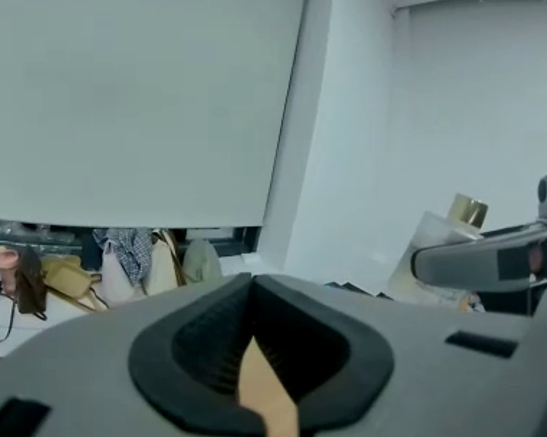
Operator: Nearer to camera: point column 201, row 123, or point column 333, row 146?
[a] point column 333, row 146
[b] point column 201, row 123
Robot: b
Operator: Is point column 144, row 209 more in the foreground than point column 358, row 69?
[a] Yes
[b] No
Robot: a
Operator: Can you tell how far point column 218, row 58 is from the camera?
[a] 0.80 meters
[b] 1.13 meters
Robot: a
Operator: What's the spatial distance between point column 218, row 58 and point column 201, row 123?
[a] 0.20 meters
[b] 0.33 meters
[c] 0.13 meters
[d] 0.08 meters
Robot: b
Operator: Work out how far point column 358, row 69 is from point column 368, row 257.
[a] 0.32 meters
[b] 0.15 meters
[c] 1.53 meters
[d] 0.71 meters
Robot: c
